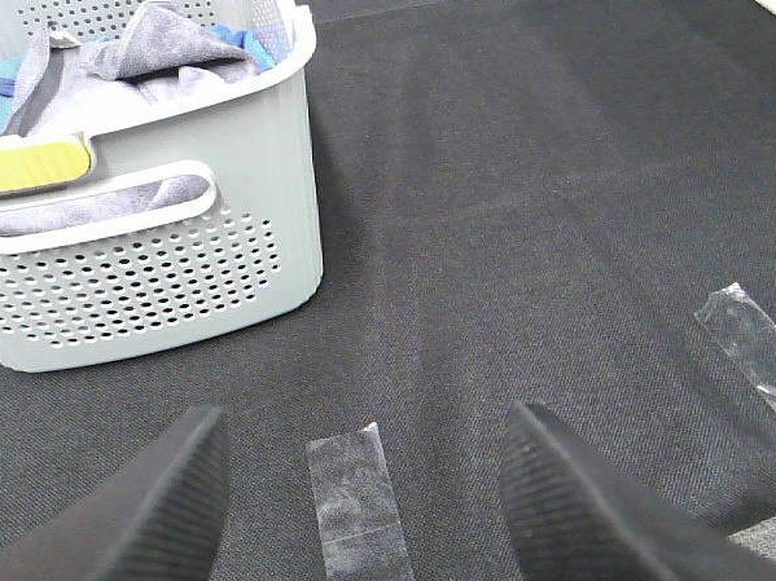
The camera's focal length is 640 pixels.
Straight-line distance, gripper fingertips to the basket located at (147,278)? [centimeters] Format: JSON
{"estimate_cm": 28.1}
